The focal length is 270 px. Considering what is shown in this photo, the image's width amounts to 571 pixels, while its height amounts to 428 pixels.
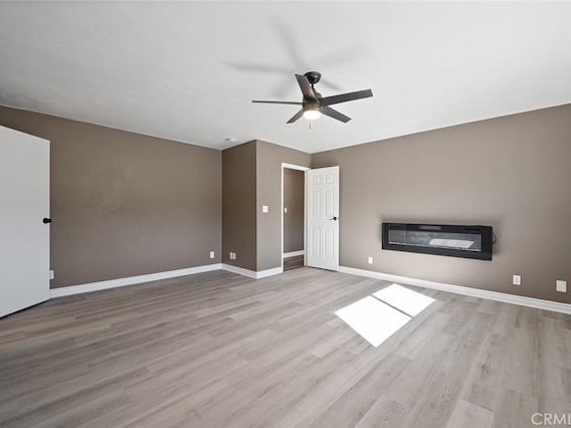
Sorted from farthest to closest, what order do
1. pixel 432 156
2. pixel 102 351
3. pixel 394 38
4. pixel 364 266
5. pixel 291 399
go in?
pixel 364 266 → pixel 432 156 → pixel 102 351 → pixel 394 38 → pixel 291 399

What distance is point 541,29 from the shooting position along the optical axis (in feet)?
6.16

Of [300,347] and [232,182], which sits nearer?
[300,347]

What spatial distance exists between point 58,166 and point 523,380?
5746 mm

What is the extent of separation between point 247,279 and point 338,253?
1.86 metres

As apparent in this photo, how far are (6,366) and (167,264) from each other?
2.88 meters

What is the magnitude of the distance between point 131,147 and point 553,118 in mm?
6187

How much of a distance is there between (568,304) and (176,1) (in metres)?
5.03

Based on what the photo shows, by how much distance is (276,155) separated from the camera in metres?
5.24

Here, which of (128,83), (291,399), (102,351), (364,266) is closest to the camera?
(291,399)

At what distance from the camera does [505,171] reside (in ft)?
11.5

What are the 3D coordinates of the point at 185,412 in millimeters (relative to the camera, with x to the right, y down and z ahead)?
(-601, 1203, 1641)

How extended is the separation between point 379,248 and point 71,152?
17.0ft

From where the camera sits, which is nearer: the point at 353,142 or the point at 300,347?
the point at 300,347

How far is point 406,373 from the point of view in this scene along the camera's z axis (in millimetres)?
1961

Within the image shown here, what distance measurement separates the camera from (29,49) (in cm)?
236

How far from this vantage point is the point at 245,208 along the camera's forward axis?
5.19 meters

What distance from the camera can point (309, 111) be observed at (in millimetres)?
2635

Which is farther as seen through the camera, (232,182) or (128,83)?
(232,182)

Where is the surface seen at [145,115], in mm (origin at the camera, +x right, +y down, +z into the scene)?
(-1972, -1402, 3861)

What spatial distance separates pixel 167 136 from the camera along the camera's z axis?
4.89 metres

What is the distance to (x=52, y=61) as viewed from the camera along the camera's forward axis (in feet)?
8.32

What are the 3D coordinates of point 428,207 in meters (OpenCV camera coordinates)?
(2.35, -0.11, 4.22)
